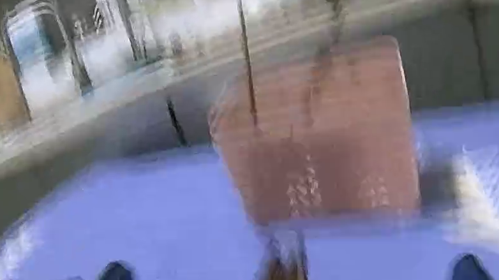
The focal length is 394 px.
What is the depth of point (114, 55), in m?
1.214
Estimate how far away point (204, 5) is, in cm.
123.4
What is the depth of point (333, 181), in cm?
31.7
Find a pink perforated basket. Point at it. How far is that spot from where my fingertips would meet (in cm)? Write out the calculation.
Where the fingertips would meet: at (293, 264), depth ≈ 12.9 cm
Pink perforated basket: at (321, 134), depth ≈ 29.8 cm
Ahead = object depth − fingertip depth = 29.8 − 12.9 = 16.9 cm
Right of the fingertips ≈ 2.2 cm
Down from the fingertips ≈ -5.3 cm
Straight-line distance = √(ahead² + right² + down²) = √(16.9² + 2.2² + (-5.3)²) = 17.8 cm
